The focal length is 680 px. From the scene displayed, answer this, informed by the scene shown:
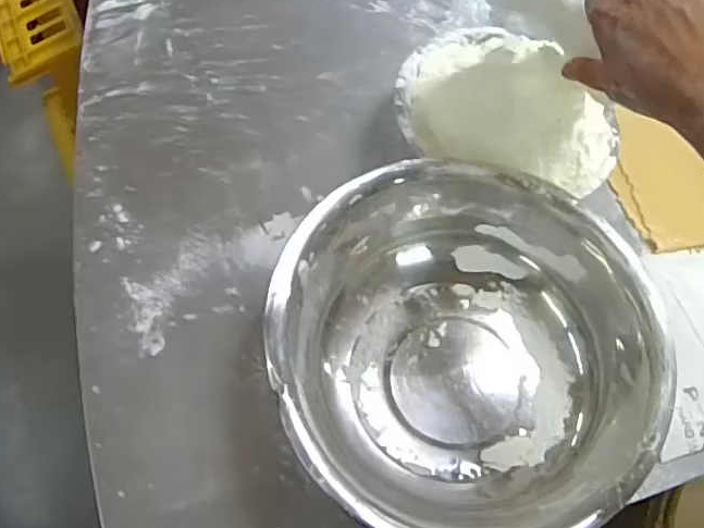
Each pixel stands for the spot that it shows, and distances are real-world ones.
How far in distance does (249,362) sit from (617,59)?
432 mm

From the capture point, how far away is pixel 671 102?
39.6 cm

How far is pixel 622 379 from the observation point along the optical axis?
0.572 metres

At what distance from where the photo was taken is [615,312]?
0.599 metres

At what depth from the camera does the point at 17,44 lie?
105.6cm

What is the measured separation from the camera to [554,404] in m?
0.632

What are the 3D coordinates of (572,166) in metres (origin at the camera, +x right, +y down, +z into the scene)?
(0.231, -0.104, 0.683)

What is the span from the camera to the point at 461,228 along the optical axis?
684 mm

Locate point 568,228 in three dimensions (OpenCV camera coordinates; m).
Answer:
(0.206, -0.034, 0.620)

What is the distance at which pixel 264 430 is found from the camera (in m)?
0.617

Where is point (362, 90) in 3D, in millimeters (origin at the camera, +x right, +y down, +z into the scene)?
(8, -211, 806)

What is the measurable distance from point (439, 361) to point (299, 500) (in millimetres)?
193

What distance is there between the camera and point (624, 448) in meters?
0.528

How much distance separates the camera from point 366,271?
65.1 centimetres
